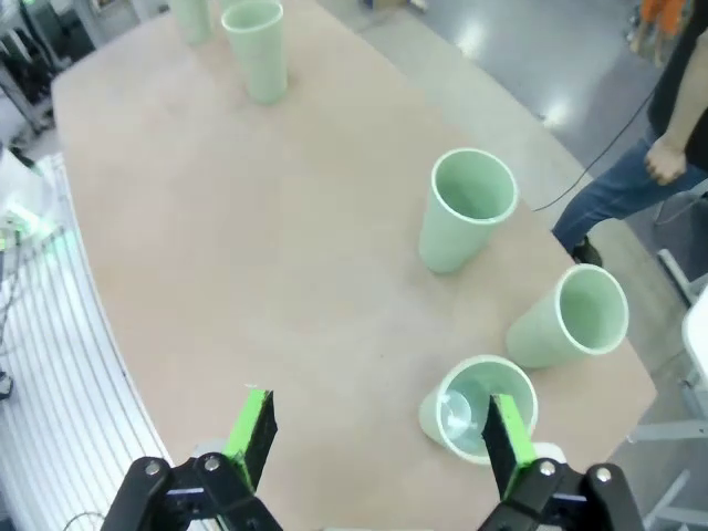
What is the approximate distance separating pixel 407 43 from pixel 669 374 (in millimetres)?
2108

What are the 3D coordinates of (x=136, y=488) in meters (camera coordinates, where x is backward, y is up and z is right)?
(-0.076, -0.050, -0.052)

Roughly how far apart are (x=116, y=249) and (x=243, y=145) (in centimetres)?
25.2

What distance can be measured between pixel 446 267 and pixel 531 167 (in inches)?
57.10

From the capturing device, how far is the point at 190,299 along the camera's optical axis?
49.6cm

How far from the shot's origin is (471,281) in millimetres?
505

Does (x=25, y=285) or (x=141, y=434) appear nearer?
(x=141, y=434)

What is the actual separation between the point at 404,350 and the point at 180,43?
0.74 meters

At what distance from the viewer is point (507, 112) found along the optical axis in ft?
5.73

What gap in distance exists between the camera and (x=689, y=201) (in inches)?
64.09

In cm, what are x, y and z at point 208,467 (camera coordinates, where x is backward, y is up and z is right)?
(-8.7, -4.7, -3.7)

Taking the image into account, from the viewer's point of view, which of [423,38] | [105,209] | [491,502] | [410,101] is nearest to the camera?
[491,502]

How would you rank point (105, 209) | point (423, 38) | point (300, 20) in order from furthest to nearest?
point (423, 38)
point (300, 20)
point (105, 209)

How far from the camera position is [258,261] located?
1.683ft

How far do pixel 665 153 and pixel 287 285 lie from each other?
86.0 centimetres

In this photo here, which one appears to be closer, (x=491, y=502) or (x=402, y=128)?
(x=491, y=502)

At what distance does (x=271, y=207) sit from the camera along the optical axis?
53.9 cm

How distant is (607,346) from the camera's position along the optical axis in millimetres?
318

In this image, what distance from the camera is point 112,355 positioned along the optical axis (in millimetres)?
608

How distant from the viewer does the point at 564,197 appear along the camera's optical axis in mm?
1596

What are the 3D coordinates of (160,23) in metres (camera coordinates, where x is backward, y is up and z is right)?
(-0.698, 0.592, -0.445)

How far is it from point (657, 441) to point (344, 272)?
169.1 cm
